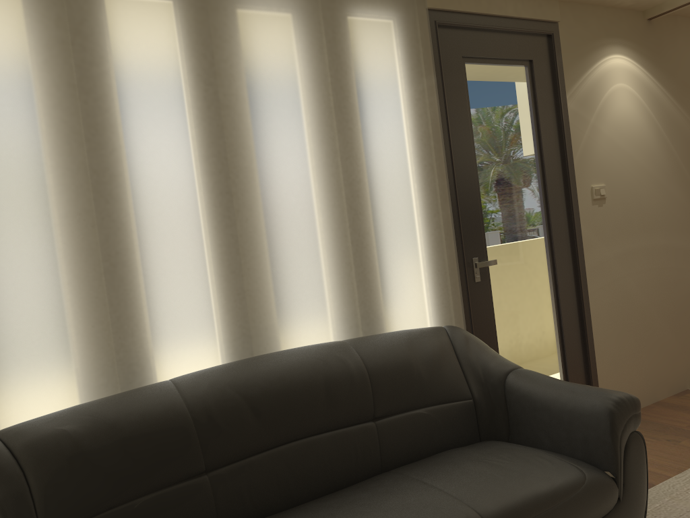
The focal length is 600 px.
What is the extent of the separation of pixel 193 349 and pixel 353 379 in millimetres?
662

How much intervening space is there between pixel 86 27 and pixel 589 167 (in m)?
2.90

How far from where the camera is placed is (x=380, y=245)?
114 inches

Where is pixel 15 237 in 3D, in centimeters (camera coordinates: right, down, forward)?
(-116, -8, 211)

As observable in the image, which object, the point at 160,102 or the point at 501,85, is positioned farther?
the point at 501,85

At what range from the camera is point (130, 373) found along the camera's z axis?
2293 millimetres

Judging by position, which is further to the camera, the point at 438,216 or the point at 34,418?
the point at 438,216

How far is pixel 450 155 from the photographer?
3.15 metres

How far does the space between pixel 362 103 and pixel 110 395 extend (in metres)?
1.70

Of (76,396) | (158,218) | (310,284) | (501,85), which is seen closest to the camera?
(76,396)

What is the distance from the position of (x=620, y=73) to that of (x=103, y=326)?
137 inches

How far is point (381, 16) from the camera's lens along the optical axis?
9.61 feet

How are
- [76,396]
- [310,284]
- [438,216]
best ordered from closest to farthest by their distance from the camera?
[76,396]
[310,284]
[438,216]

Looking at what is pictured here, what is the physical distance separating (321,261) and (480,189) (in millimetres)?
1116

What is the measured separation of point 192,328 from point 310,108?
1114mm

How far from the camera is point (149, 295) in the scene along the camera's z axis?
234 cm

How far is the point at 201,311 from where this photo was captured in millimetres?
2437

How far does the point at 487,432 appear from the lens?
2598 mm

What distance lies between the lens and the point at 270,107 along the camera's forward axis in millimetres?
2621

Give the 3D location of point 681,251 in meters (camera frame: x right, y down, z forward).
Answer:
(2.35, -0.05, 4.17)

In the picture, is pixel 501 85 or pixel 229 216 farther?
pixel 501 85

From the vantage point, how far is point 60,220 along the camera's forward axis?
2187 millimetres

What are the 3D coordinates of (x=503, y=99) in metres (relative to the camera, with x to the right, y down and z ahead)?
(0.91, -0.91, 3.43)
